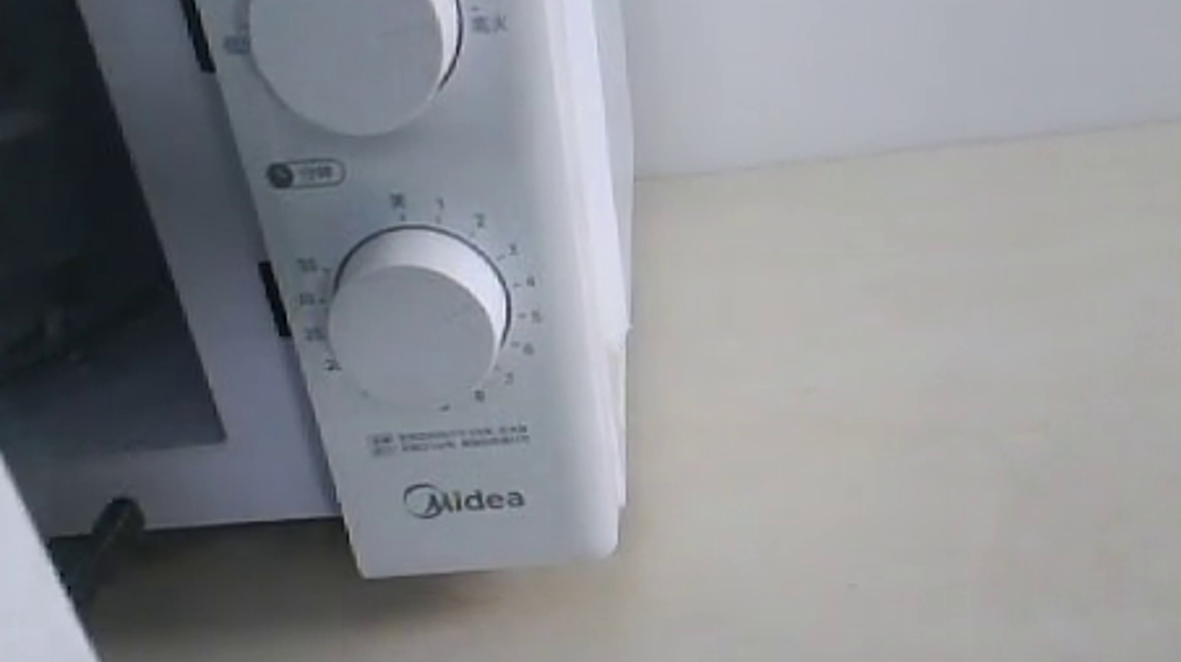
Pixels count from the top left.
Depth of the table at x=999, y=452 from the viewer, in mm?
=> 440
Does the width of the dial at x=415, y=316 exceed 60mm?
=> No.
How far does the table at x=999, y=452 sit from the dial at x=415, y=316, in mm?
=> 219
